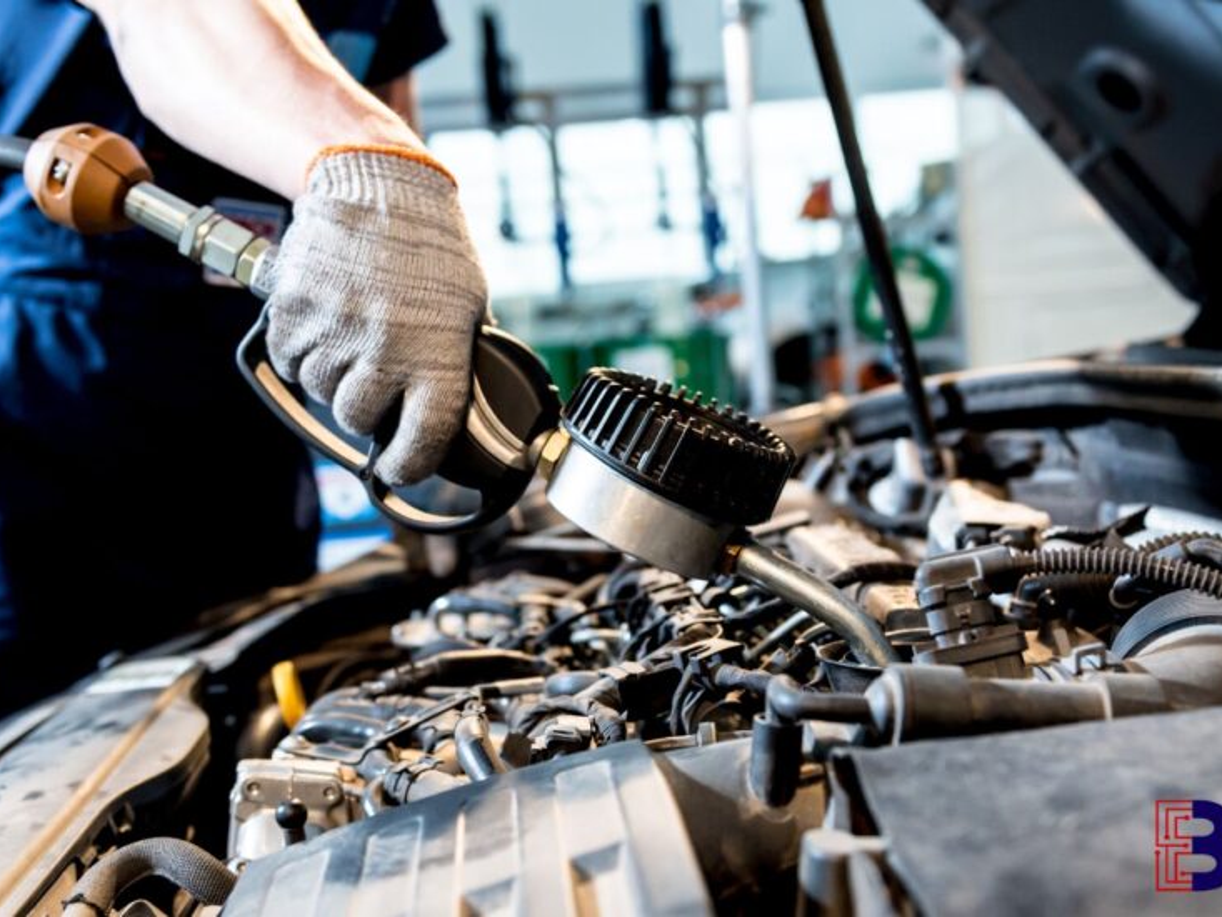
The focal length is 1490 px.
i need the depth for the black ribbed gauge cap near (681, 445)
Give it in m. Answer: 0.623
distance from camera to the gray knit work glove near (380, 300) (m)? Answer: 0.689
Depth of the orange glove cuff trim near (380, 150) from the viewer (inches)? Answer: 28.4
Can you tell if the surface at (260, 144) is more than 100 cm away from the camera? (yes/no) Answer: No
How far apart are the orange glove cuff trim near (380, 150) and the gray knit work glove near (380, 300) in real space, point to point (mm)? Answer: 83
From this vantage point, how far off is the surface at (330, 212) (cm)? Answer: 69.6
